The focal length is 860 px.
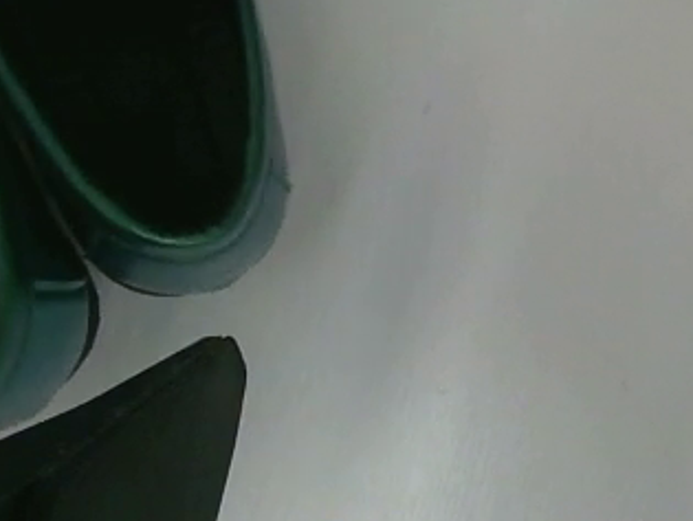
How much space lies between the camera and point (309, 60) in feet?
1.135

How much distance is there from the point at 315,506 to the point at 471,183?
0.146 metres

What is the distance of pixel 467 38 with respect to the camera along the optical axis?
1.185ft

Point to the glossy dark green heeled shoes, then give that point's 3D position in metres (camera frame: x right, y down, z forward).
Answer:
[82,5], at (-0.086, -0.084, 0.296)

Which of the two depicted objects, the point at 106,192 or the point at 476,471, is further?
the point at 476,471

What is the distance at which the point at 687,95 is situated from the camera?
0.384 metres

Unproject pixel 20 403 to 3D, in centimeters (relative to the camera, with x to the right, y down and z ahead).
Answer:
(-8.6, 3.8, 24.3)

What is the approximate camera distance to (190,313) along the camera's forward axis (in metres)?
0.335

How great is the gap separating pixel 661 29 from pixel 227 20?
220 mm

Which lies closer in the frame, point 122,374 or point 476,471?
point 122,374

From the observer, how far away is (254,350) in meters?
0.340

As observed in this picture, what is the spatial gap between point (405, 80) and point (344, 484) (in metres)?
0.166

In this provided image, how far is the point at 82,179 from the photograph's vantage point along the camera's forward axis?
233mm

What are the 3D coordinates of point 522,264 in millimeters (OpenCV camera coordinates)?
(76, 2, 365)

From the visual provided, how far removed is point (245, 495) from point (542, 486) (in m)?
0.126

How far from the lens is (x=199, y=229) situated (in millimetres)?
233

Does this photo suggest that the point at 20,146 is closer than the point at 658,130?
Yes

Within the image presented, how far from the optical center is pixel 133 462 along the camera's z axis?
0.110m
